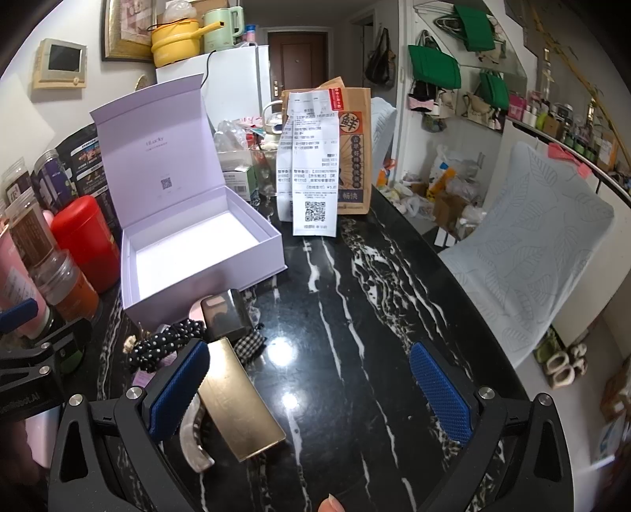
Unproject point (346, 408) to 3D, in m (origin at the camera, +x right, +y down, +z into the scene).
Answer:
(0.034, 0.132, 0.201)

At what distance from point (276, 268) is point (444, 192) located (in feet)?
6.227

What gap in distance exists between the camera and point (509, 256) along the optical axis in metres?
0.572

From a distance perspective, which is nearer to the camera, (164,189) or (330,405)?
(330,405)

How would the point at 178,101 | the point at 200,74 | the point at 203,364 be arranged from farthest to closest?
1. the point at 178,101
2. the point at 200,74
3. the point at 203,364

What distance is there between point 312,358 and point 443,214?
1.797m

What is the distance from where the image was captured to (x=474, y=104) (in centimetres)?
146.7

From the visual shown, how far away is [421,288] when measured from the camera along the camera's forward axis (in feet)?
1.017

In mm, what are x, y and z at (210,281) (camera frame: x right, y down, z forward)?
(-121, 16, 274)

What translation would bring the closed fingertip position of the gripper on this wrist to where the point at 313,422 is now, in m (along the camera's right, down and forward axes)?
(0.001, 0.105, 0.063)

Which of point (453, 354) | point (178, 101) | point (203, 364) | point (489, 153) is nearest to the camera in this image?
point (203, 364)

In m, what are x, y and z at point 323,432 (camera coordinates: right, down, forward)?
(0.011, 0.149, 0.184)

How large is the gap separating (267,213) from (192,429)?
389 millimetres

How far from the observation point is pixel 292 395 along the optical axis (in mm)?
213

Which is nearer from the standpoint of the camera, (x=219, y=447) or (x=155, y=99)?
(x=219, y=447)

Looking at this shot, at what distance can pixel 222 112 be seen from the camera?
844mm

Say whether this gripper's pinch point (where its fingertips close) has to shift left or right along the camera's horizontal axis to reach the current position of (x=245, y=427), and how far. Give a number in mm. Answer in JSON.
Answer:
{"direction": "left", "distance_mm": 52}

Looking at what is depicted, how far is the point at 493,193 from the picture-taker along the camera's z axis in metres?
1.276

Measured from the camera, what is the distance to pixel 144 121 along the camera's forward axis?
0.309 m

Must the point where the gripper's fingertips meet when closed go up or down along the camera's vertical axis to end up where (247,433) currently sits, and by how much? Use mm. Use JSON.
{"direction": "down", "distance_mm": 89}

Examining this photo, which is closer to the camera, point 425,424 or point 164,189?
point 425,424

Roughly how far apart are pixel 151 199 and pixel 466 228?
5.393 feet

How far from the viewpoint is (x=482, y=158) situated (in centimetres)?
155.4

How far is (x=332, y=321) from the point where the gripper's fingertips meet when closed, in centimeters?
15.2

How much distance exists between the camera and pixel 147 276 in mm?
329

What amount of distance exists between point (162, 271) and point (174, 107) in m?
0.313

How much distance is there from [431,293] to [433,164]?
2.082m
